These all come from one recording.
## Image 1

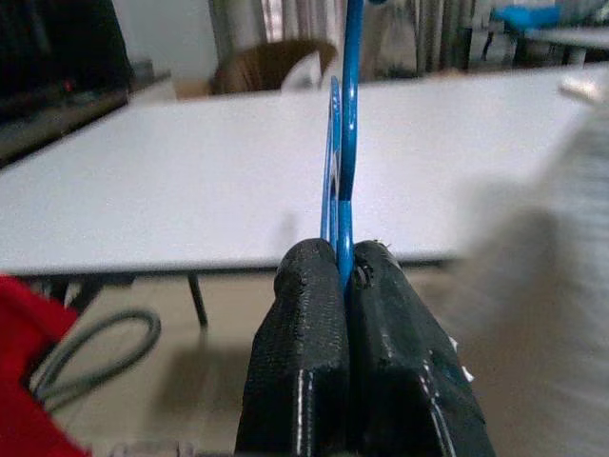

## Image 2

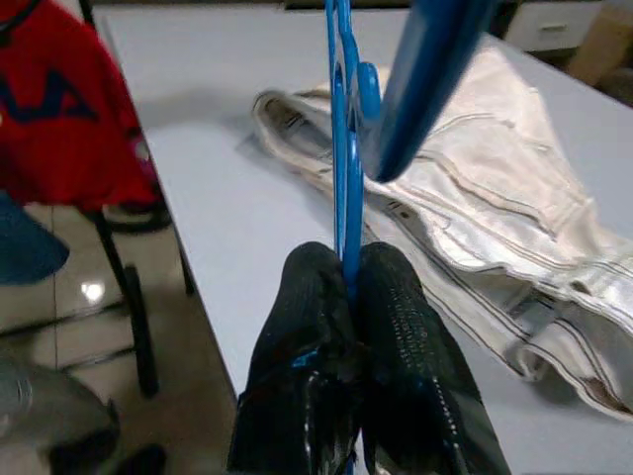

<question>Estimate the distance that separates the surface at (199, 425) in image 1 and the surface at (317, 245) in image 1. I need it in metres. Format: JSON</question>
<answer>{"result_m": 0.943}</answer>
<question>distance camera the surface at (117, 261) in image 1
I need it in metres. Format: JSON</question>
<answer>{"result_m": 0.360}</answer>
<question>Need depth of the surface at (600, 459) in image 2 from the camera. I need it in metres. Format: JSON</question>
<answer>{"result_m": 0.225}</answer>
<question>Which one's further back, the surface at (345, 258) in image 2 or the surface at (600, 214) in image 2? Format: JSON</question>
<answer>{"result": "surface at (600, 214) in image 2"}</answer>
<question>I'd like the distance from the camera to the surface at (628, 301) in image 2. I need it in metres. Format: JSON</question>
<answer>{"result_m": 0.230}</answer>
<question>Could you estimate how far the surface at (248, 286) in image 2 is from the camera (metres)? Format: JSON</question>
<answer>{"result_m": 0.296}</answer>
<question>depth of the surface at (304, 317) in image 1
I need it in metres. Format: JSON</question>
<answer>{"result_m": 0.062}</answer>
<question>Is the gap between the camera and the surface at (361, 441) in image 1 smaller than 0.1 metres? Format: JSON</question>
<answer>{"result": true}</answer>
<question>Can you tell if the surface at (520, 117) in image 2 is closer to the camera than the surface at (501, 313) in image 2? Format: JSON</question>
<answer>{"result": false}</answer>
